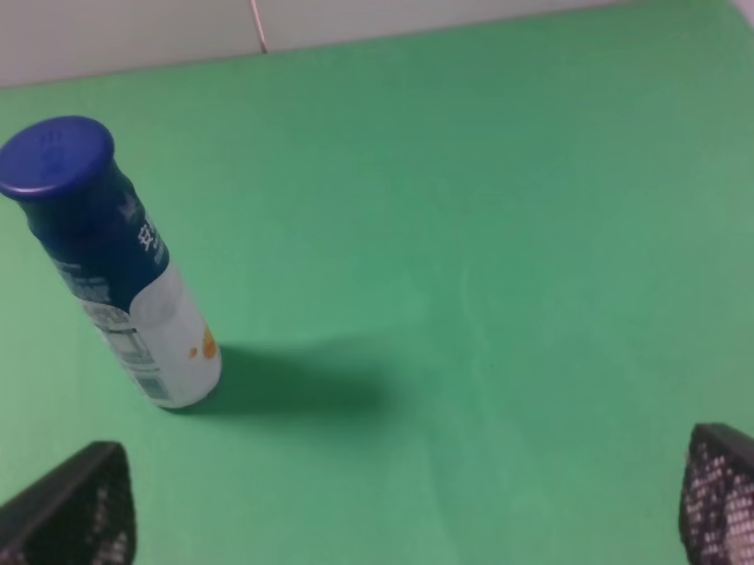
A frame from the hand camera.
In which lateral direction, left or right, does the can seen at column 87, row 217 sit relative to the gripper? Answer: Left
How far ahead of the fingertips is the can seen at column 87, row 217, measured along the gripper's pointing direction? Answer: Around 17.9 centimeters
